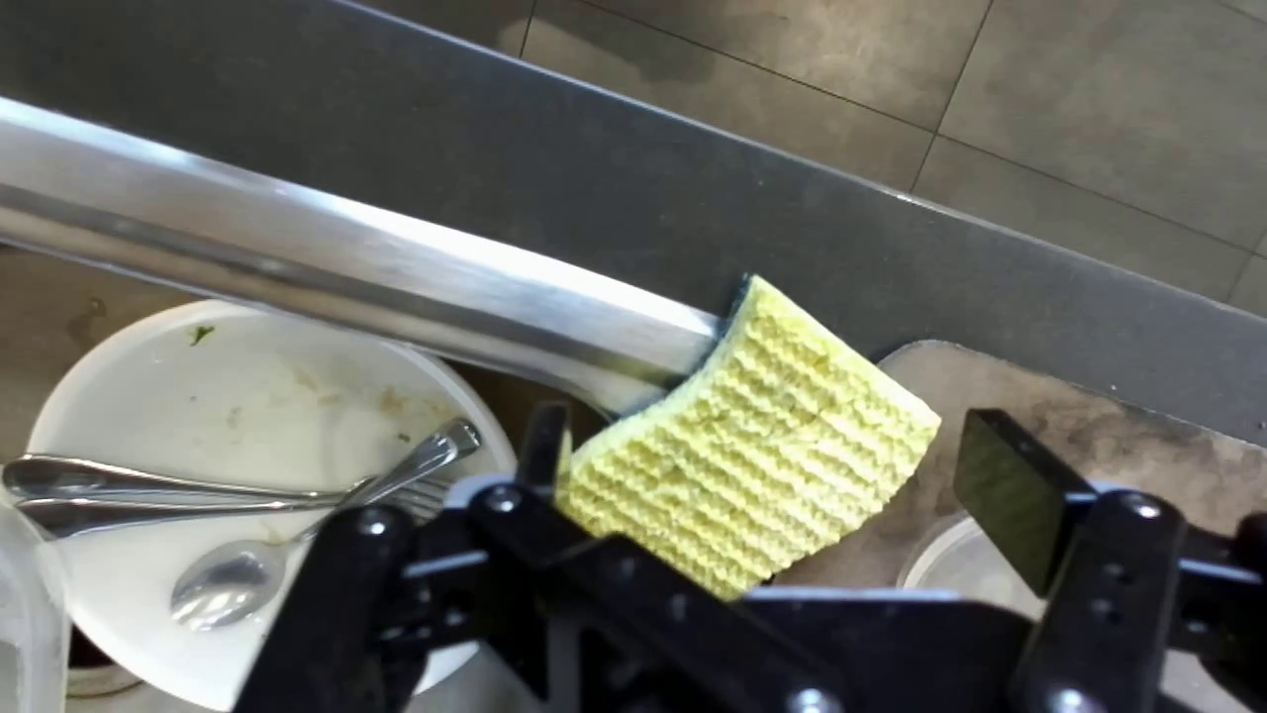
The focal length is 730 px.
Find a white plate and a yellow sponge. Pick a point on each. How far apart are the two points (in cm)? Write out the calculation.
White plate: at (199, 427), depth ~ 32.6 cm
Yellow sponge: at (747, 447), depth ~ 20.3 cm
Difference in the image plane ~ 22.7 cm
Depth difference = 32.6 - 20.3 = 12.3 cm
Straight-line distance = sqrt(difference in the image plane**2 + depth difference**2) = sqrt(22.7**2 + 12.3**2) = 25.8 cm
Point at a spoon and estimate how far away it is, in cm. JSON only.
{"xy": [233, 584], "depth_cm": 34.0}
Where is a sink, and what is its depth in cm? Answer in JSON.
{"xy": [396, 272], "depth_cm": 19.6}
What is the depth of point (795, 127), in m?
1.055
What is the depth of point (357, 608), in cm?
8.9
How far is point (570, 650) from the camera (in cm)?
9.7
